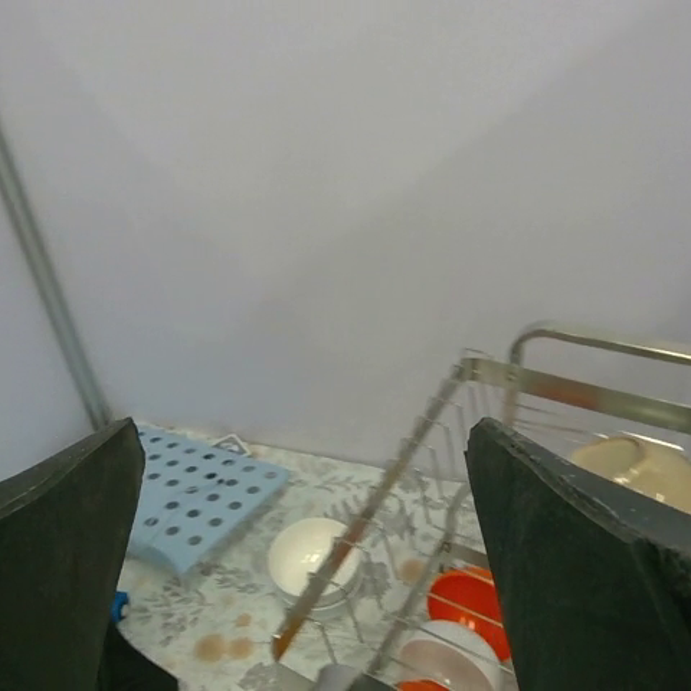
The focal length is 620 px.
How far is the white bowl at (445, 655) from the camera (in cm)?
61.4
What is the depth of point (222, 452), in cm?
105.3
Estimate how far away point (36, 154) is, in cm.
89.3
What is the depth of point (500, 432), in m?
0.127
